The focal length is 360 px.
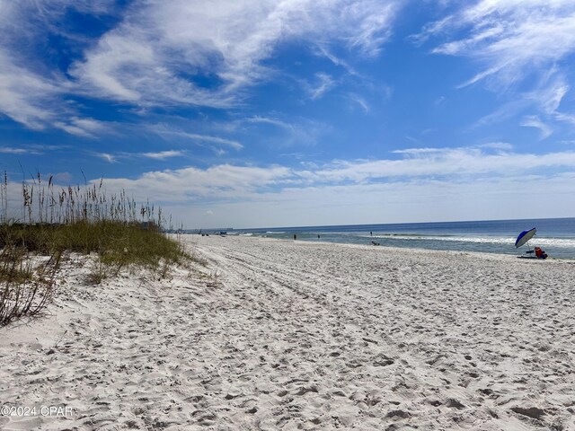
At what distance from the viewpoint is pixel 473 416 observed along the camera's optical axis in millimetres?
3105

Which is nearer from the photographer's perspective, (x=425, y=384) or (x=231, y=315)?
(x=425, y=384)

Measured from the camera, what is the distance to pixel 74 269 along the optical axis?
707 centimetres

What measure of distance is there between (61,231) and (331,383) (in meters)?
7.89

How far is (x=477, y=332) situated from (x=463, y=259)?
1311 centimetres

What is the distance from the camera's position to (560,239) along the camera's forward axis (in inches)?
1470

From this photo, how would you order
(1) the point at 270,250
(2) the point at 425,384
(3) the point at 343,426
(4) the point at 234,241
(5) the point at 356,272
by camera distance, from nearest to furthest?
(3) the point at 343,426, (2) the point at 425,384, (5) the point at 356,272, (1) the point at 270,250, (4) the point at 234,241

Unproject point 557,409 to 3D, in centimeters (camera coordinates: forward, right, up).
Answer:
(317, 237, -171)

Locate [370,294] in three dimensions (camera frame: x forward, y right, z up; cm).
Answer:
(833, 192, -184)

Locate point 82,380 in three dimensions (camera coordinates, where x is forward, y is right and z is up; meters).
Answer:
(3.56, -2.02, -1.63)

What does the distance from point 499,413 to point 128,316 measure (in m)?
5.04

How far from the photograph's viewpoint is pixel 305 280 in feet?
33.6

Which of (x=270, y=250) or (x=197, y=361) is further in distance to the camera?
(x=270, y=250)

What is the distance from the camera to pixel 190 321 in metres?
5.76

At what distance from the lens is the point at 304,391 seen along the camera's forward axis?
3.55 meters

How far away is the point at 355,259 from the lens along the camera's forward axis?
16.7m

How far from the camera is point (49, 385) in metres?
3.39

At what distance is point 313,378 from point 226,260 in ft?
35.3

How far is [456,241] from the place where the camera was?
3606cm

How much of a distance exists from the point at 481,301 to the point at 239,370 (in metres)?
5.91

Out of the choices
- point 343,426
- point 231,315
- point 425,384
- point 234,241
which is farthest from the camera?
point 234,241

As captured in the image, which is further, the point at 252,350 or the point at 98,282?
the point at 98,282

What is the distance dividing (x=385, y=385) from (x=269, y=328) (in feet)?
7.64
